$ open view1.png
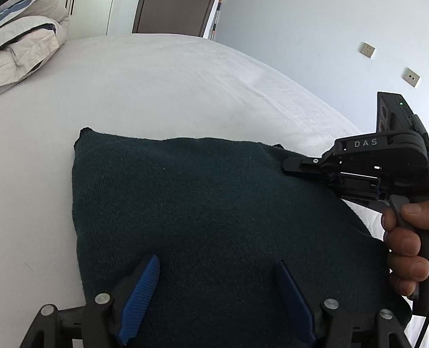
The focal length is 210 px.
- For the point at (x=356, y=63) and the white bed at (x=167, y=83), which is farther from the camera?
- The point at (x=356, y=63).
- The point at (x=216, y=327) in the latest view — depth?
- About 0.086 meters.
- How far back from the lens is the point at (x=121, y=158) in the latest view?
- About 0.151 meters.
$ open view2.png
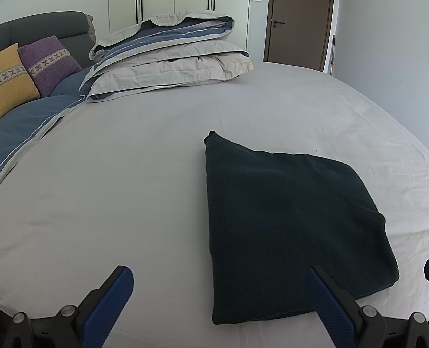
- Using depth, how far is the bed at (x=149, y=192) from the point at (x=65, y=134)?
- About 0.449 meters.
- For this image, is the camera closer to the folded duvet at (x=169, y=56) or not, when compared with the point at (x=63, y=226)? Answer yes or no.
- No.
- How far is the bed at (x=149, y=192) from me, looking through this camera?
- About 0.313 meters.
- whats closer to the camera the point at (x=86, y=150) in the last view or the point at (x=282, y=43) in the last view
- The point at (x=86, y=150) in the last view.
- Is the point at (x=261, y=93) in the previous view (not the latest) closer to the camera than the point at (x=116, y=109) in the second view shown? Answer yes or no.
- Yes.
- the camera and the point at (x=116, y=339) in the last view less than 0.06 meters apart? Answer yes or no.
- No.
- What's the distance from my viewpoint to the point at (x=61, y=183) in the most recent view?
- About 0.334 meters.
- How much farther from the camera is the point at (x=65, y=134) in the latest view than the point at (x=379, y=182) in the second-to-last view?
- 0.374 meters.
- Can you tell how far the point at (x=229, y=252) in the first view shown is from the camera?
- About 0.116 meters.
